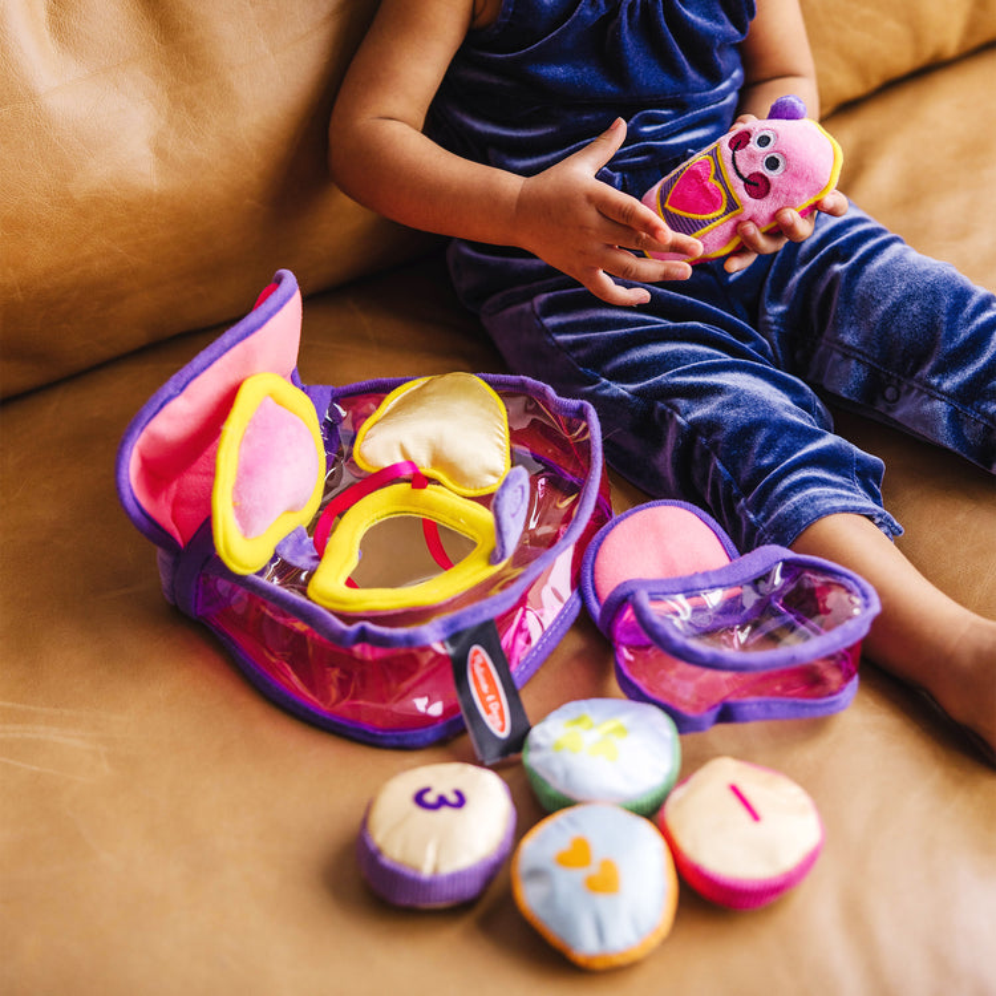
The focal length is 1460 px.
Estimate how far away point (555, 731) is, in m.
0.75
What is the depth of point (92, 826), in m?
0.75
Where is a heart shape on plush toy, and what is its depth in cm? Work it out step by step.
Pixel: (697, 191)
Opposite edges: (683, 213), (715, 164)
Apparent size = sqrt((715 - 683)**2 + (213 - 164)**2) = 59 px
Actual size ~ 3.5 cm
Distance from the camera = focal length * actual size / apparent size = 1460 * 3.5 / 59 = 86.6 cm
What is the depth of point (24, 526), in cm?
88.9
